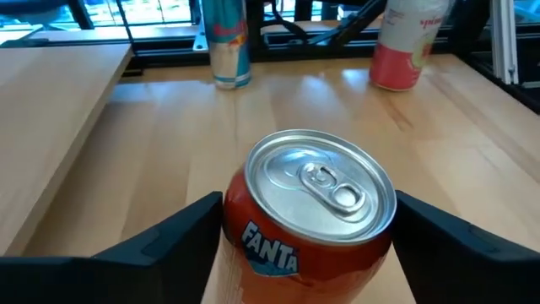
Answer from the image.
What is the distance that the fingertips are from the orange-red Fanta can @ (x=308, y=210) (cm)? 2.7 centimeters
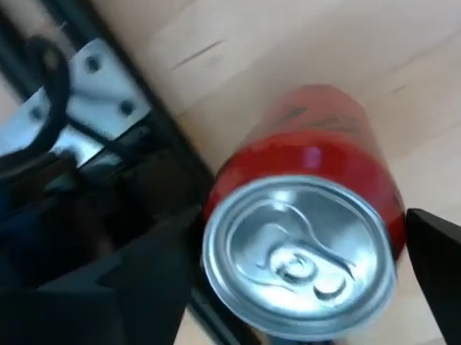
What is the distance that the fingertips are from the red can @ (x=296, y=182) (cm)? 2.7 centimeters
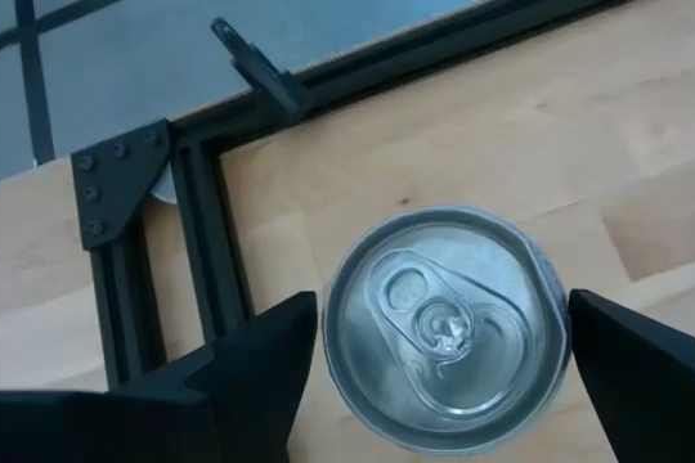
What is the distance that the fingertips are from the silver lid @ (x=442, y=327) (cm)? 1.1 centimeters
